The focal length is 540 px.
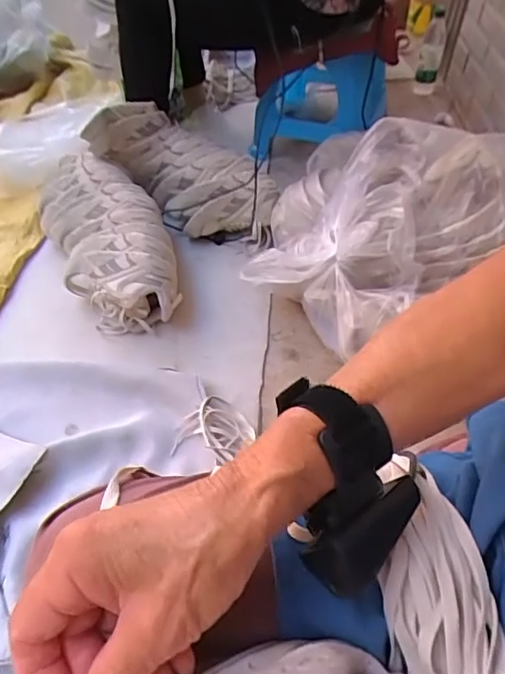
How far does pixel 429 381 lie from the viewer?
0.879 ft

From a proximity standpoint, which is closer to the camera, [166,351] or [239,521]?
[239,521]

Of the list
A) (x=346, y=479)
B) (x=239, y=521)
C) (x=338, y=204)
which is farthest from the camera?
(x=338, y=204)

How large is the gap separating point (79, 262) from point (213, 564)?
0.884 m

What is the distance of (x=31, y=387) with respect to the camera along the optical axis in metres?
0.900

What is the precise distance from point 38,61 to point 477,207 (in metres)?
1.708

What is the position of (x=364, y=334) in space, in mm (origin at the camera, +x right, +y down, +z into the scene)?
(169, -4, 811)

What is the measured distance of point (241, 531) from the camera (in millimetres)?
218

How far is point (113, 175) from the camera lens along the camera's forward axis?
3.762ft

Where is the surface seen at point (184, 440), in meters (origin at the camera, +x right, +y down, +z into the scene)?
(-0.106, 0.161, 0.833)

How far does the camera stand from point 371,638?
28.3 cm

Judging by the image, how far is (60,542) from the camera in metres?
0.221

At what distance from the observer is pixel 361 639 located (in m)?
0.282

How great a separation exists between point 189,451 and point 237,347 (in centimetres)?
23.5

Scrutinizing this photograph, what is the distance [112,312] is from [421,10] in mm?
1963

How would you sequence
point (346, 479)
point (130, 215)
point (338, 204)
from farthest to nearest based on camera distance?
point (130, 215), point (338, 204), point (346, 479)

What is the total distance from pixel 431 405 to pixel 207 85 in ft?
5.304

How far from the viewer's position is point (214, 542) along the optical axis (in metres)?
0.213

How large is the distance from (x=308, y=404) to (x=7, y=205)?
50.05 inches

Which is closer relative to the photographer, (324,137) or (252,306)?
(252,306)

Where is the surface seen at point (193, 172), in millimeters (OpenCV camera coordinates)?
(-131, -366, 1199)

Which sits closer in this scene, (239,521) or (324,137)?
(239,521)

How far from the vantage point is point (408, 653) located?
27.8 centimetres
